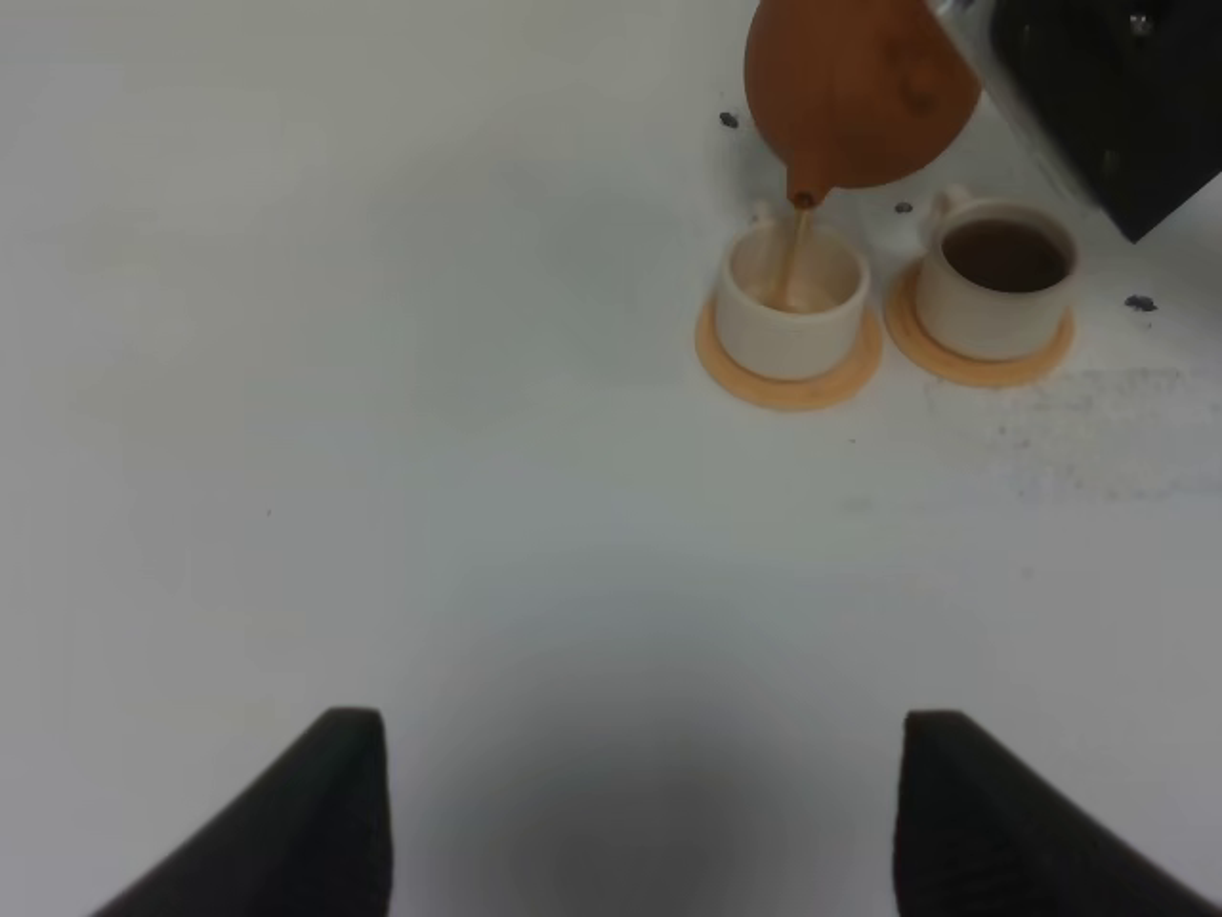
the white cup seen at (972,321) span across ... 2.2 in
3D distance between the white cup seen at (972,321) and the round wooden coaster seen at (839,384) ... 2.1 in
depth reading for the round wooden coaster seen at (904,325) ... 18.2 in
